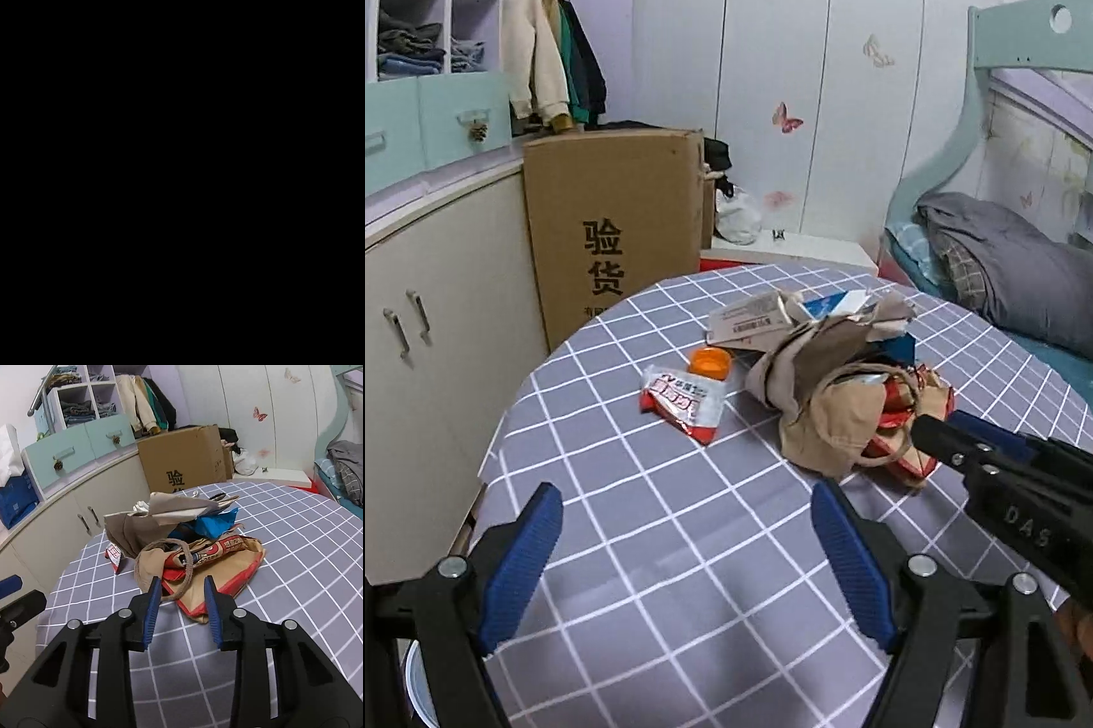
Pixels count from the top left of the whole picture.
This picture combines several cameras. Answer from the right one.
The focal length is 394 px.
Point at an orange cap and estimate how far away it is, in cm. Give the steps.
Pixel: (709, 362)
Endpoints: (689, 357), (731, 367)
Apparent size = √((731 − 689)² + (367 − 357)²) = 43 px
Real size ≈ 3.2 cm
Distance from the camera = focal length × real size / apparent size = 394 × 3.2 / 43 = 29.3 cm
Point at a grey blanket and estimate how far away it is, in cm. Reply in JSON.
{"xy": [1015, 276], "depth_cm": 85.1}
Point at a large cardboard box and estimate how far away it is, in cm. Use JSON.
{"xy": [612, 231], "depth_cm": 94.8}
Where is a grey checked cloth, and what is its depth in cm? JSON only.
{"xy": [696, 532], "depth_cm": 19.5}
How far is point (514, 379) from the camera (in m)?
1.055
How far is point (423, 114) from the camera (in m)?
0.559
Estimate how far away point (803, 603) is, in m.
0.162
